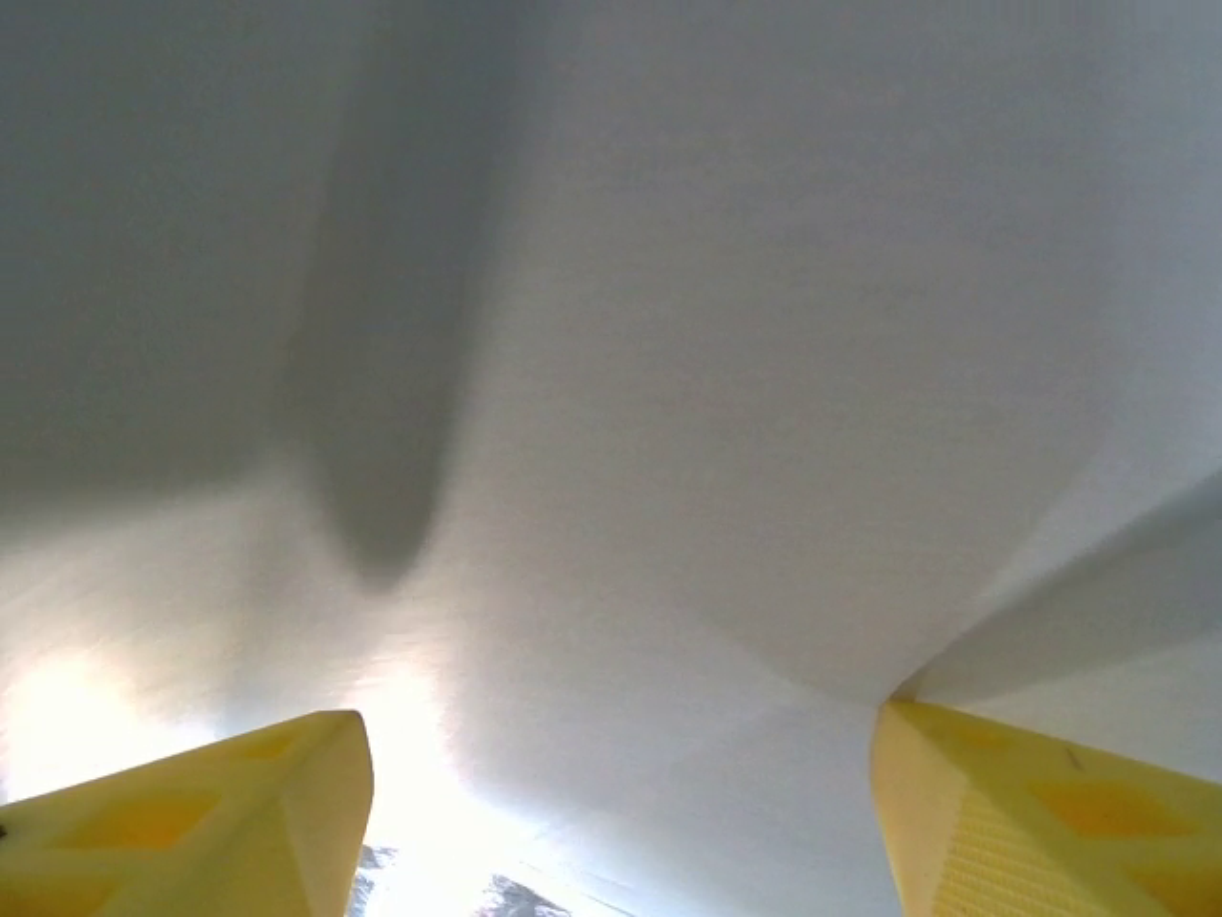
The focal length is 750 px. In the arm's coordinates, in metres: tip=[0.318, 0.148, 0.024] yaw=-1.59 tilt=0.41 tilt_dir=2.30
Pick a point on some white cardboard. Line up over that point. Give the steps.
White cardboard: at (669, 383)
Spot straight below the gripper: (648, 659)
Error right in the image ≈ 0.002 m
Error up in the image ≈ 0.048 m
Image right, in the arm's axes = (cos(yaw), sin(yaw)) = (cos(-1.59), sin(-1.59)) = (-0.019, -1.000)
Image up, in the arm's axes = (-sin(yaw), cos(yaw)) = (1.000, -0.019)
Move = error right × image right + error up × image up = 0.002 × (-0.019, -1.000) + 0.048 × (1.000, -0.019) = (0.048, -0.003) m
Target = tip + move = (0.318, 0.148) + (0.048, -0.003) = (0.366, 0.145) m
Distance to move = √(0.048² + (-0.003)²) = 0.048 m
Lined up to begin with (within 0.02 m)? 0.048 ≥ 0.02, so no
